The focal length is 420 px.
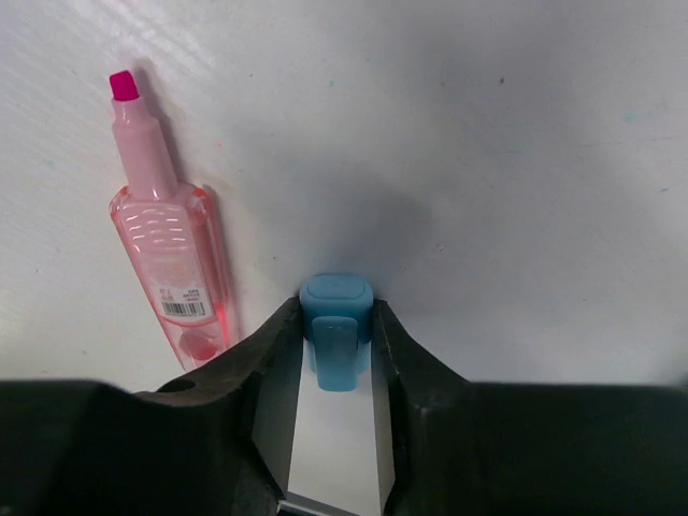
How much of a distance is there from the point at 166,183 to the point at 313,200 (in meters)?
0.039

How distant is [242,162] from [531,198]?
0.080 metres

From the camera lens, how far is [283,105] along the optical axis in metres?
0.103

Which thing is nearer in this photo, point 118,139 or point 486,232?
point 118,139

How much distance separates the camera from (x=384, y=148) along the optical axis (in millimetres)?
110

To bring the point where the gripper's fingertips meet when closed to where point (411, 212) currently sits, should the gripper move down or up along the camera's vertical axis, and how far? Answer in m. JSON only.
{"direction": "up", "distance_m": 0.031}

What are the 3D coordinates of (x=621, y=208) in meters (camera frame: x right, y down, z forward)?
(0.076, -0.013, 0.119)

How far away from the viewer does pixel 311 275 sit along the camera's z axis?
140 millimetres

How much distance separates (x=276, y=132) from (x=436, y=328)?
90 mm

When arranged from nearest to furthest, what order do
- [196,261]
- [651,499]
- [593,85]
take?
[651,499] → [593,85] → [196,261]

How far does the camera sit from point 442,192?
0.118 meters

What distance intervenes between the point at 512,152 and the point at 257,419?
3.46 inches

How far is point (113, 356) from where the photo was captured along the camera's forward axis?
0.174 m

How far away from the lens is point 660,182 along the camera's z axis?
0.113 meters

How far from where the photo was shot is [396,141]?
10.8 cm

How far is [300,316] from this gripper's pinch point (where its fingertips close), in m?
0.021

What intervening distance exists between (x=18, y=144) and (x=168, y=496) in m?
0.110

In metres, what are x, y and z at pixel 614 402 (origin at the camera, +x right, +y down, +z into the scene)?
(0.021, 0.012, 0.033)

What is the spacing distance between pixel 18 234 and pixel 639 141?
0.182 metres

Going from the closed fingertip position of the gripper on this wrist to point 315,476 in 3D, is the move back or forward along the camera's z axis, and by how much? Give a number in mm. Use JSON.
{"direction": "forward", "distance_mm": 96}

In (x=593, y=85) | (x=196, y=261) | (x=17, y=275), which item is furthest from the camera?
(x=17, y=275)

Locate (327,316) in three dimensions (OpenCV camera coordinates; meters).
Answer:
(-0.008, 0.020, 0.137)

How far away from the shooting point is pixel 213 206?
123 millimetres

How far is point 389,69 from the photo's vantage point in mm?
97

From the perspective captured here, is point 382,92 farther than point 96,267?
No

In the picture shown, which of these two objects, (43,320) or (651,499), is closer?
(651,499)

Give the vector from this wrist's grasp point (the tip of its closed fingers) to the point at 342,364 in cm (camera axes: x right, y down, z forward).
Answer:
(0.2, 2.0, 0.1)
